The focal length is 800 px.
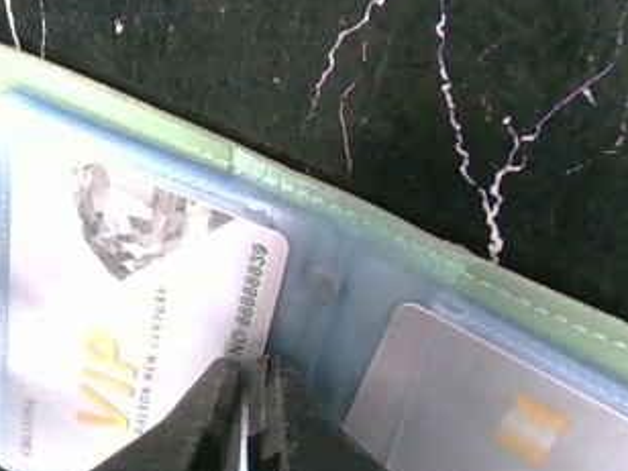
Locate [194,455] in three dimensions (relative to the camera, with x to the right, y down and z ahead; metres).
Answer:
(-0.014, 0.026, 0.093)

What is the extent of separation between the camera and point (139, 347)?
6.27 inches

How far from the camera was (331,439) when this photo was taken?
9.9 centimetres

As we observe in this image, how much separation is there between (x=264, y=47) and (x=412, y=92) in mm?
25

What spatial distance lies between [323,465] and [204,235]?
63 millimetres

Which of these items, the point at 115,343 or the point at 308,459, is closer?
the point at 308,459

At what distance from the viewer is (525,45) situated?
0.112 metres

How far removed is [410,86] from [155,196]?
5.1 centimetres

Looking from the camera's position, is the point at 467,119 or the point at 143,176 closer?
the point at 467,119

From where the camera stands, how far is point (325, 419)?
10.7 cm

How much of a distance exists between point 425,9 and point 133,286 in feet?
0.248

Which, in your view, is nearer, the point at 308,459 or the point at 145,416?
the point at 308,459

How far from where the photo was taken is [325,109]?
128 mm

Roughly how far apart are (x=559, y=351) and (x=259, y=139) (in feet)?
0.194

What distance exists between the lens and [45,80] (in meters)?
0.148

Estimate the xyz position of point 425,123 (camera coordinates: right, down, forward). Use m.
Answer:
(0.017, -0.017, 0.123)

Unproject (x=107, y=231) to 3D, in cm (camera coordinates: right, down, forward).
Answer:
(-3.9, -0.1, 15.2)

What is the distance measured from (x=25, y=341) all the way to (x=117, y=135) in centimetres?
5.7

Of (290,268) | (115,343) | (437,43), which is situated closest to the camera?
(437,43)

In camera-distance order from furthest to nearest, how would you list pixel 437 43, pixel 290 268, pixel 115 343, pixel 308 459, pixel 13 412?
pixel 13 412 > pixel 115 343 > pixel 290 268 > pixel 437 43 > pixel 308 459

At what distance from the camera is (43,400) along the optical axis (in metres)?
0.178

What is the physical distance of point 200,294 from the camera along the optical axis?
0.485ft

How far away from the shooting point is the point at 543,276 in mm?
124
